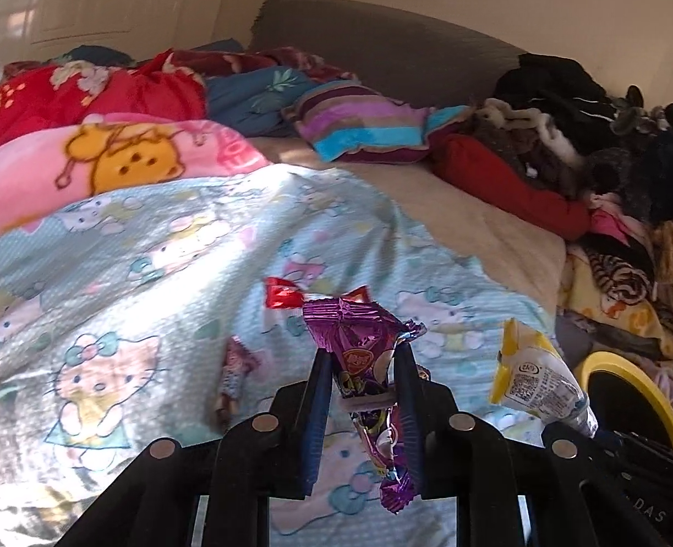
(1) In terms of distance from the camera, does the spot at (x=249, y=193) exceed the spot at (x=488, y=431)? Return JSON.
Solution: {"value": true}
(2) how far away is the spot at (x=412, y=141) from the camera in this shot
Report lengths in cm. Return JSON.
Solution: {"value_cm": 84.5}
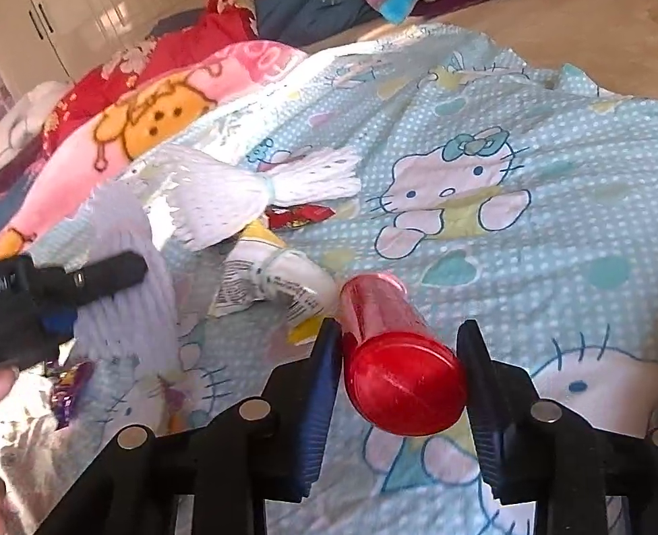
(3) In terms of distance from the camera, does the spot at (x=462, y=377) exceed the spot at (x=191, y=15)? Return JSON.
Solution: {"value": false}
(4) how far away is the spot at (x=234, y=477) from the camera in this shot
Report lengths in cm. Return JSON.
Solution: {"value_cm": 6.7}
